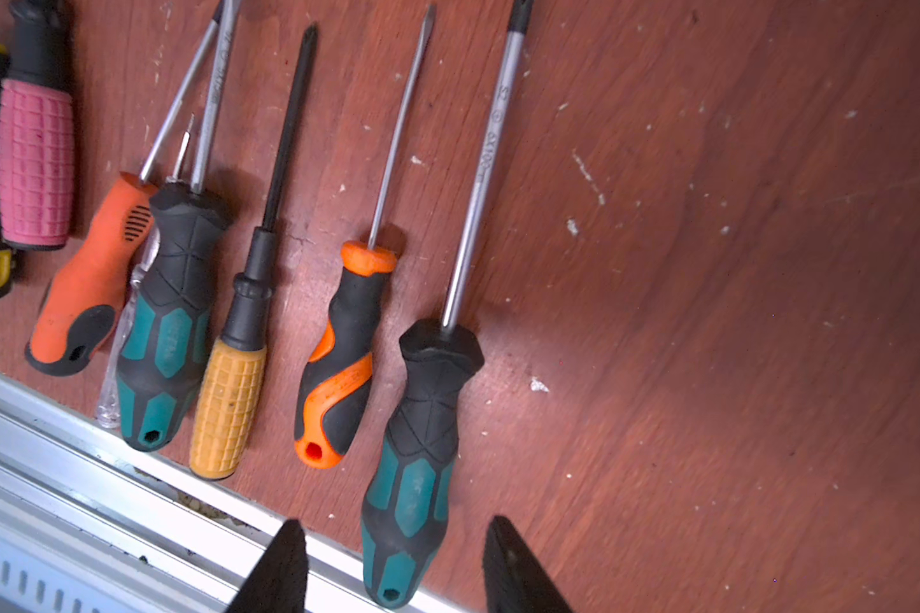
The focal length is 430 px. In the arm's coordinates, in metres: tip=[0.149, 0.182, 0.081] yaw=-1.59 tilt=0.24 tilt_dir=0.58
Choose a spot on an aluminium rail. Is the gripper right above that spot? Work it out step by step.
Aluminium rail: pixel (7, 388)
Spot straight below the gripper: (428, 421)
Error right in the image ≈ -0.201 m
Error up in the image ≈ -0.018 m (measured in the arm's xy plane; from this camera angle, the point appears above the landing spot)
Image right, in the arm's axes = (cos(yaw), sin(yaw)) = (cos(-1.59), sin(-1.59)) = (-0.019, -1.000)
Image up, in the arm's axes = (-sin(yaw), cos(yaw)) = (1.000, -0.019)
Move = error right · image right + error up · image up = -0.201 · (-0.019, -1.000) + (-0.018) · (1.000, -0.019) = (-0.014, 0.201) m
Target = tip + move = (0.149, 0.182) + (-0.014, 0.201) = (0.135, 0.383) m
Length of the move = √((-0.014)² + 0.201²) = 0.201 m
Lined up (within 0.02 m)? 0.201 ≥ 0.02, so no
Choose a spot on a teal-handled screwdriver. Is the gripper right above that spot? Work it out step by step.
Teal-handled screwdriver: pixel (418, 455)
Spot straight below the gripper: (428, 421)
Error right in the image ≈ -0.003 m
Error up in the image ≈ -0.012 m
Image right, in the arm's axes = (cos(yaw), sin(yaw)) = (cos(-1.59), sin(-1.59)) = (-0.019, -1.000)
Image up, in the arm's axes = (-sin(yaw), cos(yaw)) = (1.000, -0.019)
Move = error right · image right + error up · image up = -0.003 · (-0.019, -1.000) + (-0.012) · (1.000, -0.019) = (-0.012, 0.003) m
Target = tip + move = (0.149, 0.182) + (-0.012, 0.003) = (0.137, 0.185) m
Length of the move = √((-0.012)² + 0.003²) = 0.012 m
Lined up (within 0.02 m)? 0.012 < 0.02, so yes
